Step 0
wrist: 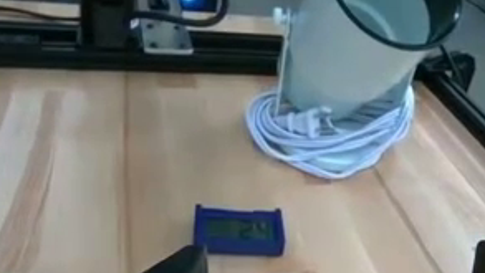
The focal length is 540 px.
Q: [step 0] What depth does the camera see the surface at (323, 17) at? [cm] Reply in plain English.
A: Maybe 38.7 centimeters.
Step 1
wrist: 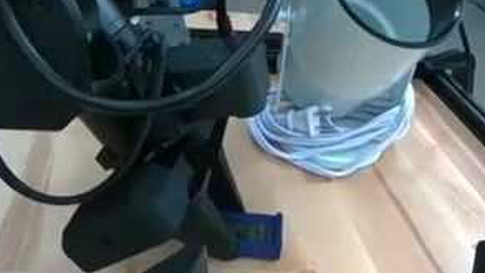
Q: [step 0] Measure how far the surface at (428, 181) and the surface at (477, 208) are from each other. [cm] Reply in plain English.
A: About 5.0 centimeters apart.
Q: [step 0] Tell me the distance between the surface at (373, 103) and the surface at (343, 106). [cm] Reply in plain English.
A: Looks like 2.9 centimeters.
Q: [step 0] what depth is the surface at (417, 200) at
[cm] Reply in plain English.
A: About 44.1 centimeters from the camera.
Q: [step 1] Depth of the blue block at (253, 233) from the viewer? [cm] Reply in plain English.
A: It's roughly 36.6 centimeters from the lens.
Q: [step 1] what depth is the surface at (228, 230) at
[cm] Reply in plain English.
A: Close to 34.8 centimeters.
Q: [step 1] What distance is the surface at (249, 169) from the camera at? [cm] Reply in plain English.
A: That's 45.1 centimeters.
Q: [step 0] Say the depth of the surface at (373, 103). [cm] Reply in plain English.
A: Estimated at 46.3 centimeters.
